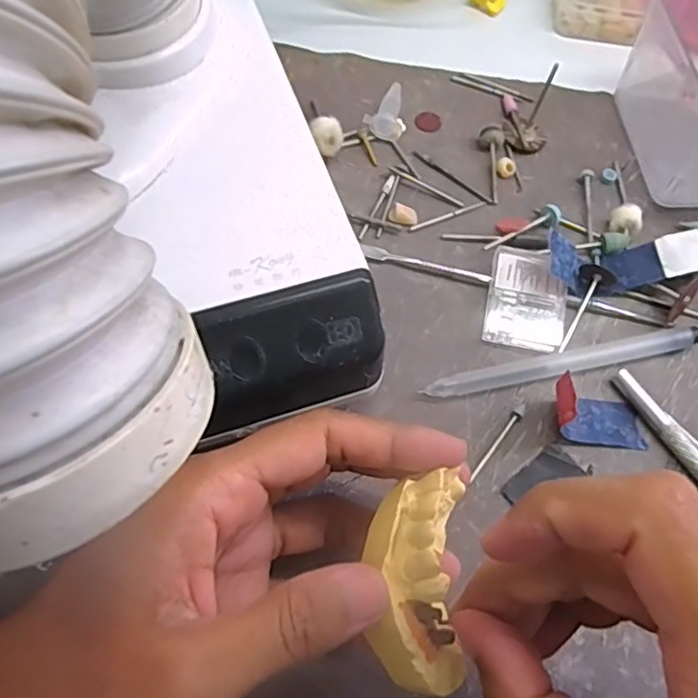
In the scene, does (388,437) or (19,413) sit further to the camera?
(388,437)

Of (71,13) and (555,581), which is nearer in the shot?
(71,13)

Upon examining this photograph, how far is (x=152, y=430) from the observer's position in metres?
0.097

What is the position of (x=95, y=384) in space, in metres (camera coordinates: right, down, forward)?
(-0.037, 0.005, 0.091)

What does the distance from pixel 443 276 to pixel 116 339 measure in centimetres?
21.5

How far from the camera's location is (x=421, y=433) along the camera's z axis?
191 millimetres

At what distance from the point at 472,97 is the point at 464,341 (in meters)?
0.153

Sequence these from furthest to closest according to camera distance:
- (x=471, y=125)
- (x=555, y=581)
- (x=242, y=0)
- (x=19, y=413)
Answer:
1. (x=471, y=125)
2. (x=242, y=0)
3. (x=555, y=581)
4. (x=19, y=413)

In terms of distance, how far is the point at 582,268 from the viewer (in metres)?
0.292

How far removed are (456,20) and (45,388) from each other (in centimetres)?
38.1

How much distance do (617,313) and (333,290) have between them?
15.2 cm

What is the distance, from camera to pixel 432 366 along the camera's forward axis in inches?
10.73

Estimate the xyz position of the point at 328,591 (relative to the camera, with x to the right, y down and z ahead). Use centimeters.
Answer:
(-0.5, 6.5, 16.8)

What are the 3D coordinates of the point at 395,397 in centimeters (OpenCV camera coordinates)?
(2.0, 2.0, 26.6)

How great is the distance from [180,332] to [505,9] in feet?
1.216

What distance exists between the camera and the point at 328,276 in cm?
20.8

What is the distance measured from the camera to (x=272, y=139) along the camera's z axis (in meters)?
0.235

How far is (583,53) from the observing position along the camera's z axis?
37.8 centimetres

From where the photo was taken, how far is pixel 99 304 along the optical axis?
0.293 ft

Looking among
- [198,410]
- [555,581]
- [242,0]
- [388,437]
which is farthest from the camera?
[242,0]

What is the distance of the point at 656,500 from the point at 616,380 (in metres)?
0.156

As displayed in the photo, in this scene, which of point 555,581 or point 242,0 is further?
point 242,0

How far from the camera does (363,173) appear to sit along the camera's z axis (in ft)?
1.044
